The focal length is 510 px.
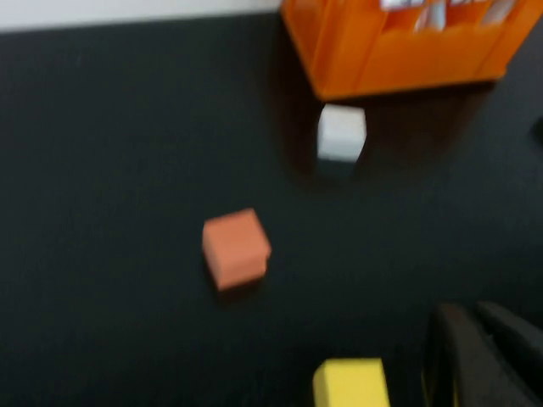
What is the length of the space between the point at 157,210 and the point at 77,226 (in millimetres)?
58

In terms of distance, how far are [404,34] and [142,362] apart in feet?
1.09

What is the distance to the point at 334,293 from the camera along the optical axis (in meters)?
0.38

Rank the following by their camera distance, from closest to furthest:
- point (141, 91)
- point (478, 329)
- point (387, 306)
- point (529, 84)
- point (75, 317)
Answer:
1. point (478, 329)
2. point (75, 317)
3. point (387, 306)
4. point (141, 91)
5. point (529, 84)

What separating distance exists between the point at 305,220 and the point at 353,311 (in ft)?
0.27

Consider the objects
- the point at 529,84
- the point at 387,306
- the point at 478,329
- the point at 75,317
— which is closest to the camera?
the point at 478,329

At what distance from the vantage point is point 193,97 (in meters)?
0.47

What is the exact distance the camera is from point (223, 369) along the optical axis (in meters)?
0.34

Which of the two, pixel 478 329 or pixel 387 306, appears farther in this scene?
pixel 387 306

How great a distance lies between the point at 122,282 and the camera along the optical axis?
360mm

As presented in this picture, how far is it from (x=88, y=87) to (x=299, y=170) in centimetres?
20.0

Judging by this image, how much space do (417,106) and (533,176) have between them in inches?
4.78

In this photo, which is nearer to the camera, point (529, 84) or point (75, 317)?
point (75, 317)

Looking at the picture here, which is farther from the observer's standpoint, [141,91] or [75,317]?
[141,91]

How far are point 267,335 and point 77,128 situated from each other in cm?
23.4

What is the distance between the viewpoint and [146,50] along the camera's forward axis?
489 mm

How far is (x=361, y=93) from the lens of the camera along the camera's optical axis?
0.49 metres

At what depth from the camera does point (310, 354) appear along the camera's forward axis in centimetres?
34.9

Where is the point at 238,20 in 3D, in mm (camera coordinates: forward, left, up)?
(529, 30, 195)

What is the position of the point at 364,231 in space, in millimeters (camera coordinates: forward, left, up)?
(409, -77, -17)

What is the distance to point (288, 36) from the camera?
1.719 ft

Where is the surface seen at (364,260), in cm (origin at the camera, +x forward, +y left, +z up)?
(39.4, -7.4, -3.9)

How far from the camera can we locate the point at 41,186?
39.5 cm
